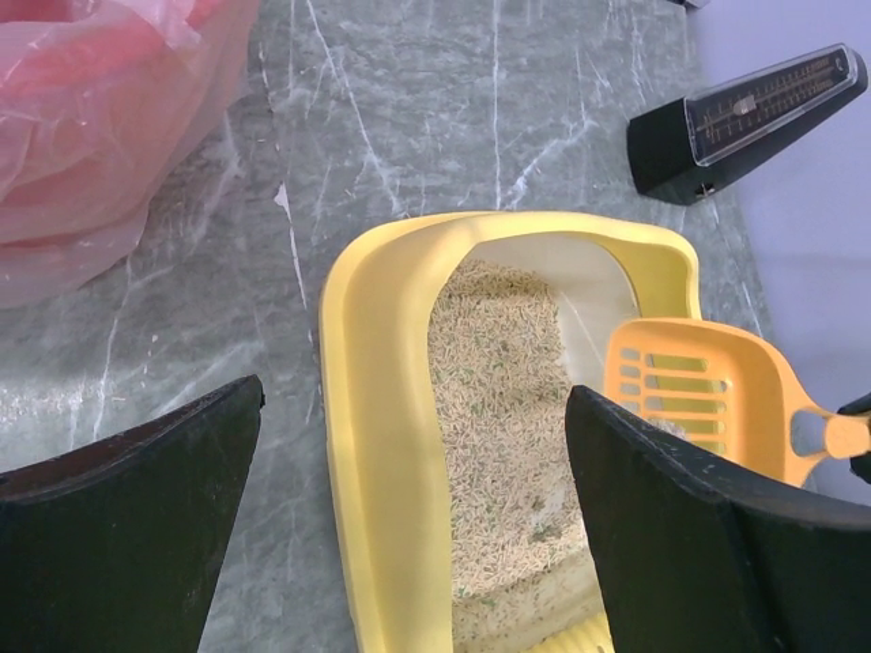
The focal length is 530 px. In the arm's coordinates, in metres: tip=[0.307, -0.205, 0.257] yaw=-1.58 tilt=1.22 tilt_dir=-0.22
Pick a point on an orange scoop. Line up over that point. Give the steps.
Orange scoop: pixel (709, 377)
Spot straight below the gripper: (246, 441)
Error right in the image ~ 0.189 m
Error up in the image ~ 0.029 m
Image right, in the arm's axes = (cos(yaw), sin(yaw)) = (cos(-1.58), sin(-1.58)) = (-0.009, -1.000)
Image up, in the arm's axes = (-sin(yaw), cos(yaw)) = (1.000, -0.009)
Move = error right * image right + error up * image up = 0.189 * (-0.009, -1.000) + 0.029 * (1.000, -0.009) = (0.027, -0.189) m
Target = tip + move = (0.307, -0.205) + (0.027, -0.189) = (0.334, -0.394) m
Length of the move = sqrt(0.027**2 + (-0.189)**2) = 0.191 m
Lined up to begin with (within 0.02 m)? 0.191 >= 0.02, so no
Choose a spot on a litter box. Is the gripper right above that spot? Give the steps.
Litter box: pixel (613, 271)
Spot straight below the gripper: (246, 441)
Error right in the image ~ 0.253 m
Error up in the image ~ 0.141 m
Image right, in the arm's axes = (cos(yaw), sin(yaw)) = (cos(-1.58), sin(-1.58)) = (-0.009, -1.000)
Image up, in the arm's axes = (-sin(yaw), cos(yaw)) = (1.000, -0.009)
Move = error right * image right + error up * image up = 0.253 * (-0.009, -1.000) + 0.141 * (1.000, -0.009) = (0.139, -0.254) m
Target = tip + move = (0.307, -0.205) + (0.139, -0.254) = (0.446, -0.459) m
Length of the move = sqrt(0.139**2 + (-0.254)**2) = 0.290 m
Lined up (within 0.02 m)? 0.290 >= 0.02, so no
